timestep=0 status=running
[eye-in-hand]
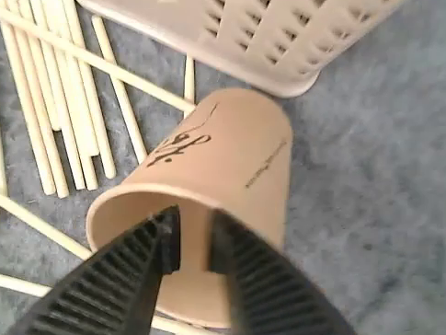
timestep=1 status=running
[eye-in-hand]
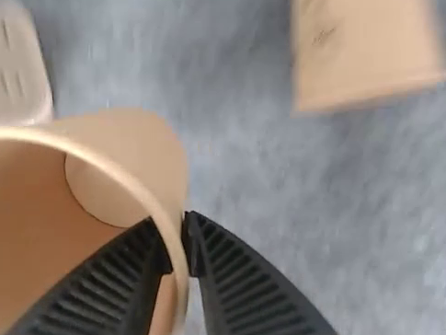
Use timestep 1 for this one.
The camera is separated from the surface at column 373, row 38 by 175 millimetres.
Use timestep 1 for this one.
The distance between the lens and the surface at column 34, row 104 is 229 millimetres.
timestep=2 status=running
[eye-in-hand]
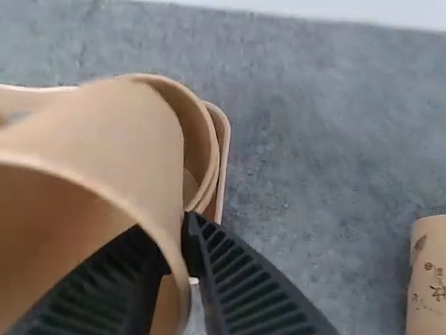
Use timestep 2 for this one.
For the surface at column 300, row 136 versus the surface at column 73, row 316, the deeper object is the surface at column 300, row 136.
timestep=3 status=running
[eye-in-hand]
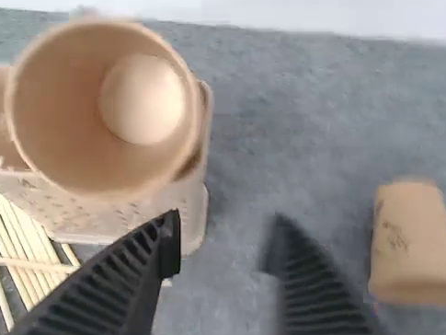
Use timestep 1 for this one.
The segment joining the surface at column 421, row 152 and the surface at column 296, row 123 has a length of 77 millimetres.
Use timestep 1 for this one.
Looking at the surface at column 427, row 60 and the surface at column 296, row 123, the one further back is the surface at column 296, row 123.
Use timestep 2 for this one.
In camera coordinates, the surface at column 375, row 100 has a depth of 392 millimetres.
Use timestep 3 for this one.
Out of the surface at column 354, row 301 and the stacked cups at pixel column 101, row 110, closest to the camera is the surface at column 354, row 301.
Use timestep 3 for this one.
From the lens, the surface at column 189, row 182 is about 240 millimetres away.
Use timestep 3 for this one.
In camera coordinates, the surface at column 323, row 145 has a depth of 416 millimetres.
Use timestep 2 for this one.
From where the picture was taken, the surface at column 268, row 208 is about 350 millimetres away.
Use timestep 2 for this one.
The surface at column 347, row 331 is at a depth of 319 millimetres.
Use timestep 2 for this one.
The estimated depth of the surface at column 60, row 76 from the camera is 396 millimetres.
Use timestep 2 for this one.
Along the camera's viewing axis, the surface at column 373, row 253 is 340 millimetres out.
